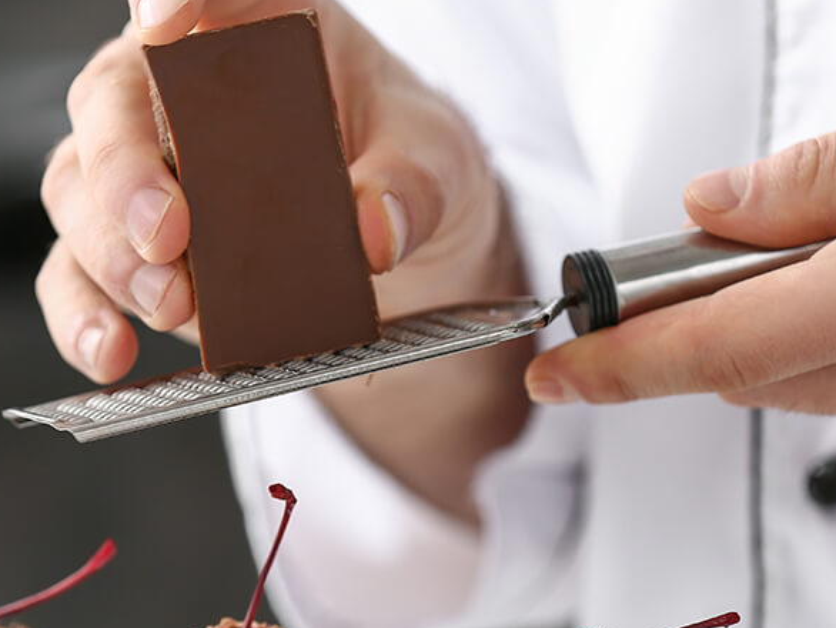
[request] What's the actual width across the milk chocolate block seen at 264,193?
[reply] 3.3 cm
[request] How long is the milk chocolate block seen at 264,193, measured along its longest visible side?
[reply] 6.8 cm
